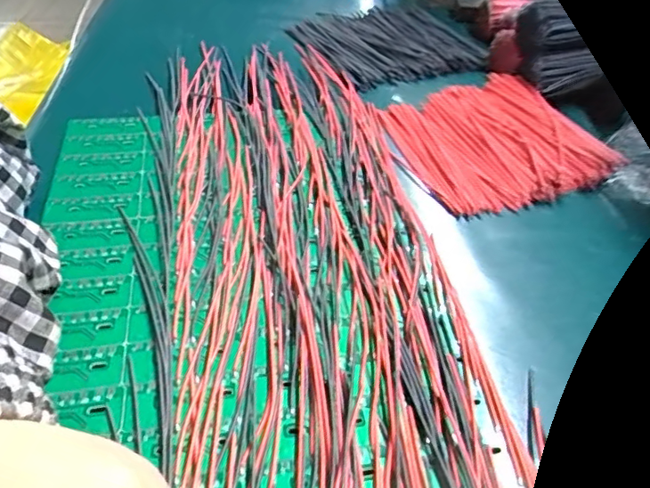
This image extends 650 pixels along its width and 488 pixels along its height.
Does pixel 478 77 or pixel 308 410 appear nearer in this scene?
pixel 308 410

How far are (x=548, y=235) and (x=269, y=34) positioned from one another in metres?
0.31

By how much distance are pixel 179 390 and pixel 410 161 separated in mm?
192

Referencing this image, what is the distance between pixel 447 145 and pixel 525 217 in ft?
0.23

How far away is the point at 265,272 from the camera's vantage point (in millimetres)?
255

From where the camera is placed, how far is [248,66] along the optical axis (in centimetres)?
41.3

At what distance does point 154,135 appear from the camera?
331 mm

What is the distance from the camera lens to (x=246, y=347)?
0.23 meters

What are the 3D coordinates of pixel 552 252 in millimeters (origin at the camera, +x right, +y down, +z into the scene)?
(118, 4, 277)

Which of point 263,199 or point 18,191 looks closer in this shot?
point 18,191

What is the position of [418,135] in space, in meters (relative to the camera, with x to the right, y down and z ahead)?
(0.061, -0.070, 0.346)

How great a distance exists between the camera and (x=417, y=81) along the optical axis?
0.40 m

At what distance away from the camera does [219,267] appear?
255 millimetres

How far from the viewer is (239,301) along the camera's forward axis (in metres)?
0.24

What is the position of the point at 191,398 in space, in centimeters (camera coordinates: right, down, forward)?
(-5.2, 6.0, 20.6)

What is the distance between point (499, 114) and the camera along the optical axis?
35.1 cm

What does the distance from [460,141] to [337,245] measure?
0.12 meters

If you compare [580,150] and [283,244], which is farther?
[580,150]

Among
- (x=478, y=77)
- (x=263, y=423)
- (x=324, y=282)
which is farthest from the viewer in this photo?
(x=478, y=77)

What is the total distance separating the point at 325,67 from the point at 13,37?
0.74 meters

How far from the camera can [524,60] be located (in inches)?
14.98

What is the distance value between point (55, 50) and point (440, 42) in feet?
2.39

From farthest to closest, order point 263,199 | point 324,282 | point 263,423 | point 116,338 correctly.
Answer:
point 263,199 → point 324,282 → point 116,338 → point 263,423
